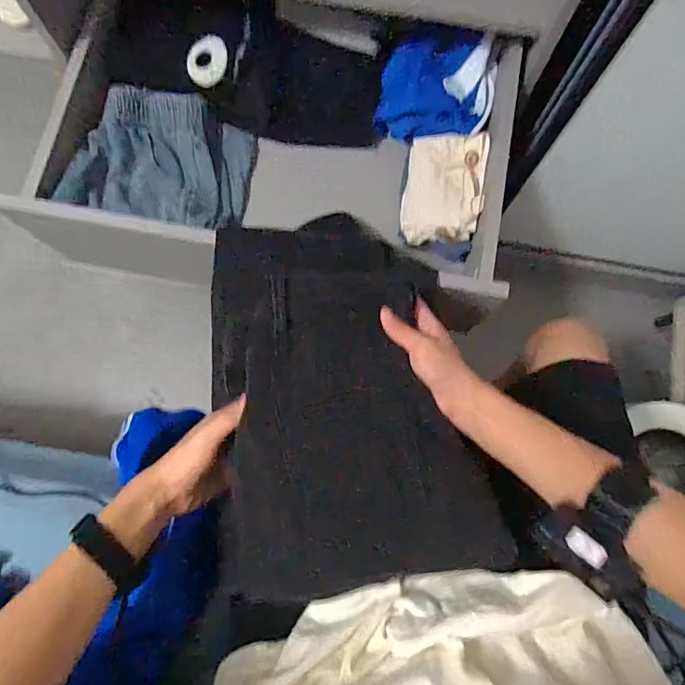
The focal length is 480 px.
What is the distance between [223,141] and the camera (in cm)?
78.6

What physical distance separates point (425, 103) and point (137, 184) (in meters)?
0.479

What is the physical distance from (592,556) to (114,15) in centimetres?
88.6

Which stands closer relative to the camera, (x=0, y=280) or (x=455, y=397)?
(x=455, y=397)

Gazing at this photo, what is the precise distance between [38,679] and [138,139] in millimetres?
694

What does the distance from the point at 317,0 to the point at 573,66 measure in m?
0.406

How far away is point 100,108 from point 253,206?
263mm

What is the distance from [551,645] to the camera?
0.403 meters

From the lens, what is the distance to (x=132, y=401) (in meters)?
1.079

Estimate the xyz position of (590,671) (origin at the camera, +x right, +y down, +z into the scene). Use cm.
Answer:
(19.7, 26.1, 38.2)

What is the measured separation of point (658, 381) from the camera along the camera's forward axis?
115.3 cm

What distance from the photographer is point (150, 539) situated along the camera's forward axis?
41.6cm

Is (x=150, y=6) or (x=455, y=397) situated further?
(x=150, y=6)

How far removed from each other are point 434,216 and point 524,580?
0.502 m

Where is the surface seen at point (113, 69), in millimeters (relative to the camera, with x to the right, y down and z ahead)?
(-344, -410, 724)

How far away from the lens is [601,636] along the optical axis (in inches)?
16.04

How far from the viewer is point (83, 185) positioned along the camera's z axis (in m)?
0.716

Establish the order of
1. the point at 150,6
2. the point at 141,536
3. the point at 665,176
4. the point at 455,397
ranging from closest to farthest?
the point at 141,536 < the point at 455,397 < the point at 150,6 < the point at 665,176

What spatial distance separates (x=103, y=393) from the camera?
3.468 feet

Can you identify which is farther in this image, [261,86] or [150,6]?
[261,86]

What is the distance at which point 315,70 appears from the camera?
0.813m

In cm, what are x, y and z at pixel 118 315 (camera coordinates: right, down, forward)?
(-48.6, -5.8, 104.5)

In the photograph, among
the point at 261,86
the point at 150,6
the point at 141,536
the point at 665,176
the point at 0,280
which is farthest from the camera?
the point at 0,280
